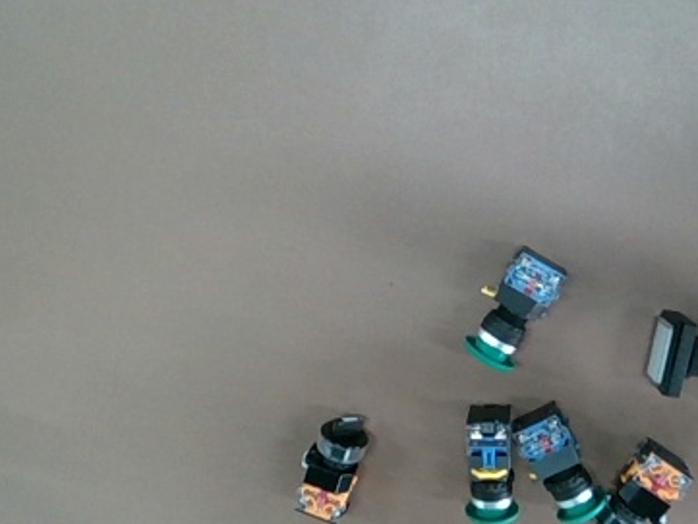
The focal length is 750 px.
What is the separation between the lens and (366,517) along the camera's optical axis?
21.98 inches

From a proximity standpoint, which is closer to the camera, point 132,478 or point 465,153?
point 465,153

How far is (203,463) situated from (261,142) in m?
0.25

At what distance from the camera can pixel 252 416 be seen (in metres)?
0.56

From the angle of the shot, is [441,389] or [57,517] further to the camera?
[57,517]

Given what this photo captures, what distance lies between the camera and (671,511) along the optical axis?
19.68 inches

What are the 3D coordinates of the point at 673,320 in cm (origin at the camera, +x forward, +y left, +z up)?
(45.8, -20.9, -3.7)

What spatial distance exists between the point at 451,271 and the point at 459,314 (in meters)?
0.03

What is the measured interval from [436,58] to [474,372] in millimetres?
212

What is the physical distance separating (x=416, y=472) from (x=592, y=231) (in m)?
0.22

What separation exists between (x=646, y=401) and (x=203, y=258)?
325 millimetres

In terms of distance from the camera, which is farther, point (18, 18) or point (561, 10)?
point (18, 18)

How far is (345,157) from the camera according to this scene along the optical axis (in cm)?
50.8

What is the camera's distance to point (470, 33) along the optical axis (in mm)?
473

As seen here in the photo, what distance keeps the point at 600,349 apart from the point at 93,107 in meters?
0.38

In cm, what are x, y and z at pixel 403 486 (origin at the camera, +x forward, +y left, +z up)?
(54.6, -4.0, -16.6)

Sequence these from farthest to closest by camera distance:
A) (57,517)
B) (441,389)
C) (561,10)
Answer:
1. (57,517)
2. (441,389)
3. (561,10)

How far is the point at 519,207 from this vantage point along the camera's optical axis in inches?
19.15

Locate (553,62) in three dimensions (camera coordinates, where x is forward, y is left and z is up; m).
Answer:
(0.464, -0.129, 0.126)

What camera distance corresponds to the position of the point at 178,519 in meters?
0.60

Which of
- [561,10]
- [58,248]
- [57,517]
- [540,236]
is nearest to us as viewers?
[561,10]

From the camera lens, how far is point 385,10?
1.586 feet

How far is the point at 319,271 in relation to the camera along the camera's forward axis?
1.733 feet
